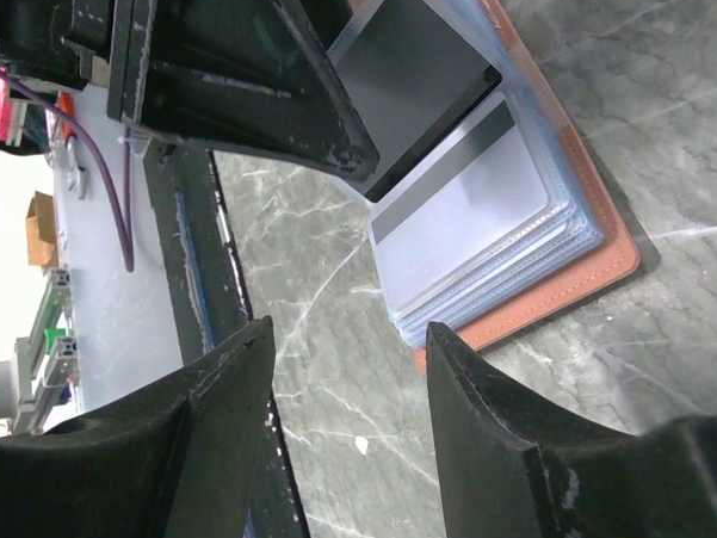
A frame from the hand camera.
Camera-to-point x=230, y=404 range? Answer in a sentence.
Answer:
From the look of it, point x=230, y=404 is 4.0 inches from the camera.
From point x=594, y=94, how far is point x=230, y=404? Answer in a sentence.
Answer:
The distance from point x=594, y=94 to point x=230, y=404 is 6.3 inches.
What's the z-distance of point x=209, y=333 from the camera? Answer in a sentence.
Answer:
The camera sees point x=209, y=333 at a depth of 16.3 inches.
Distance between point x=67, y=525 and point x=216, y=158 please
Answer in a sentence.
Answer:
A straight line from point x=67, y=525 to point x=216, y=158 would be 15.6 inches long.
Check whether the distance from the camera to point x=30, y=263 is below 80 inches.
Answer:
no
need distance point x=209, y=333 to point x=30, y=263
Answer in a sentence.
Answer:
distance from point x=209, y=333 to point x=30, y=263 is roughly 106.3 inches
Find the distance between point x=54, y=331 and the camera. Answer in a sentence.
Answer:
The distance from the camera to point x=54, y=331 is 34.6 inches.
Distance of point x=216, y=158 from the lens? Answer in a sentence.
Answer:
The camera depth at point x=216, y=158 is 16.6 inches.
